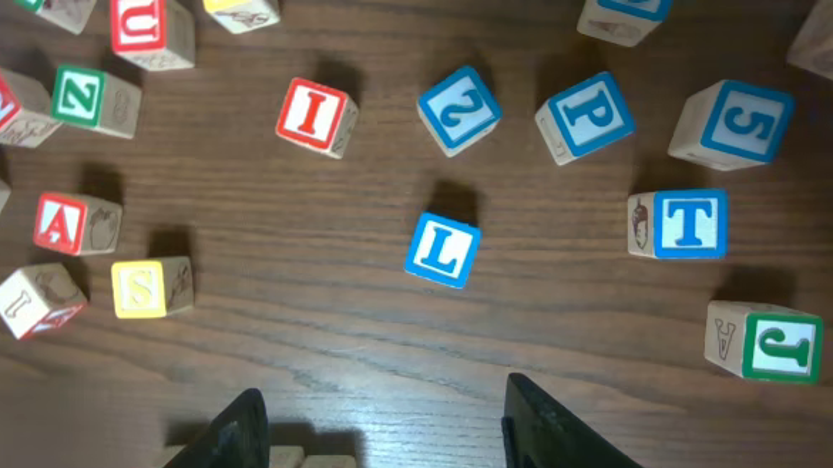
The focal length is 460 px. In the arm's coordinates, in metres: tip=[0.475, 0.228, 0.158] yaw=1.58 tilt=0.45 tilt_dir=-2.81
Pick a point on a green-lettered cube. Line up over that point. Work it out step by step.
Green-lettered cube: at (97, 100)
Where the gripper would land: (418, 315)
Gap right in the image ≈ -0.167 m
Gap up in the image ≈ 0.115 m
Image right, in the arm's axes = (cos(yaw), sin(yaw)) = (cos(1.58), sin(1.58)) = (-0.009, 1.000)
Image up, in the arm's axes = (-sin(yaw), cos(yaw)) = (-1.000, -0.009)
Move = gap right * image right + gap up * image up = -0.167 * (-0.009, 1.000) + 0.115 * (-1.000, -0.009) = (-0.113, -0.168) m
Target = tip + move = (0.475, 0.228) + (-0.113, -0.168) = (0.362, 0.060) m
Distance to move = sqrt((-0.113)^2 + (-0.168)^2) = 0.202 m
Lined up before moving (within 0.02 m)? 0.202 >= 0.02, so no
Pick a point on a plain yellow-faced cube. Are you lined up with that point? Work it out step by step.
Plain yellow-faced cube: at (151, 282)
Where the gripper would land: (418, 315)
Gap right in the image ≈ -0.139 m
Gap up in the image ≈ 0.018 m
Image right, in the arm's axes = (cos(yaw), sin(yaw)) = (cos(1.58), sin(1.58)) = (-0.009, 1.000)
Image up, in the arm's axes = (-sin(yaw), cos(yaw)) = (-1.000, -0.009)
Move = gap right * image right + gap up * image up = -0.139 * (-0.009, 1.000) + 0.018 * (-1.000, -0.009) = (-0.017, -0.139) m
Target = tip + move = (0.475, 0.228) + (-0.017, -0.139) = (0.458, 0.089) m
Distance to move = sqrt((-0.017)^2 + (-0.139)^2) = 0.140 m
Lined up (within 0.02 m)? 0.140 >= 0.02, so no
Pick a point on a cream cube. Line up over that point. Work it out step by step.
Cream cube: at (37, 299)
Where the gripper would land: (418, 315)
Gap right in the image ≈ -0.209 m
Gap up in the image ≈ 0.008 m
Image right, in the arm's axes = (cos(yaw), sin(yaw)) = (cos(1.58), sin(1.58)) = (-0.009, 1.000)
Image up, in the arm's axes = (-sin(yaw), cos(yaw)) = (-1.000, -0.009)
Move = gap right * image right + gap up * image up = -0.209 * (-0.009, 1.000) + 0.008 * (-1.000, -0.009) = (-0.006, -0.209) m
Target = tip + move = (0.475, 0.228) + (-0.006, -0.209) = (0.469, 0.019) m
Distance to move = sqrt((-0.006)^2 + (-0.209)^2) = 0.209 m
Lined up before moving (within 0.02 m)? 0.209 >= 0.02, so no
